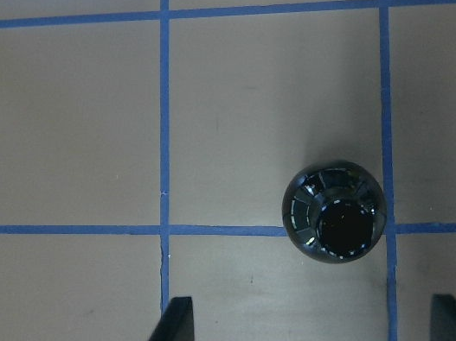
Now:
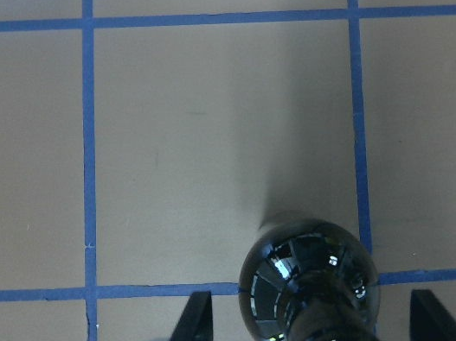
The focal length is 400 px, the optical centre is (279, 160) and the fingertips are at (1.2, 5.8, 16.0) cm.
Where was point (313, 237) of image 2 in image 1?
[338, 171]
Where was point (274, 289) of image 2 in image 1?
[306, 205]
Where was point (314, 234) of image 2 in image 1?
[339, 168]
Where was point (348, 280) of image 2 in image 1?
[362, 199]
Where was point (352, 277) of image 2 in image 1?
[365, 200]
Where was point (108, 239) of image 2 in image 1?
[179, 188]
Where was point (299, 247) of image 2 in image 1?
[327, 177]
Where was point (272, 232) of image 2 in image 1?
[306, 169]
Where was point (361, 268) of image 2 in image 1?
[373, 198]
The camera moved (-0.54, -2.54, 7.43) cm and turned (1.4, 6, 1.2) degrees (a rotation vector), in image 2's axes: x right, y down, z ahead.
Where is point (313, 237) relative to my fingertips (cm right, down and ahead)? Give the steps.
In image 1: (338, 171)
Lens distortion: small
Without the rotation = (338, 171) rotated by (-1.4, -6, -1.2) degrees = (296, 180)
Parallax in y = 180 - 237 = -57 px
Pixels from centre = 180 - 160 = 20 px
Depth = (focal length * move down - pixels from centre * move ahead) / parallax = (400 * (-2.54) - 20 * 7.43) / (-57) = (-1016 - 148.6) / (-57) = -1164.6 / (-57) = 20.4 cm
Right of the camera = (x - centre x) * depth / focal length = (313 - 279) * 20.4 / 400 = 1.7 cm
Down from the camera = (y - centre y) * depth / focal length = (237 - 160) * 20.4 / 400 = 3.9 cm
Offset = (right, down, depth) - fingertips = (1.7, 3.9, 20.4) - (1.2, 5.8, 16.0) = (0.5, -1.9, 4.4) cm
Is that point where the fingertips would close? no
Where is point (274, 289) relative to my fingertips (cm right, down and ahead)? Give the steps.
In image 1: (306, 205)
Lens distortion: small
Without the rotation = (306, 205) rotated by (-1.4, -6, -1.2) degrees = (265, 215)
Parallax in y = 215 - 289 = -74 px
Pixels from centre = 215 - 160 = 55 px
Depth = (focal length * move down - pixels from centre * move ahead) / parallax = (400 * (-2.54) - 55 * 7.43) / (-74) = (-1016 - 408.65) / (-74) = -1424.65 / (-74) = 19.3 cm
Right of the camera = (x - centre x) * depth / focal length = (274 - 279) * 19.3 / 400 = -0.2 cm
Down from the camera = (y - centre y) * depth / focal length = (289 - 160) * 19.3 / 400 = 6.2 cm
Offset = (right, down, depth) - fingertips = (-0.2, 6.2, 19.3) - (1.2, 5.8, 16.0) = (-1.4, 0.4, 3.3) cm
Is that point where the fingertips would close? no
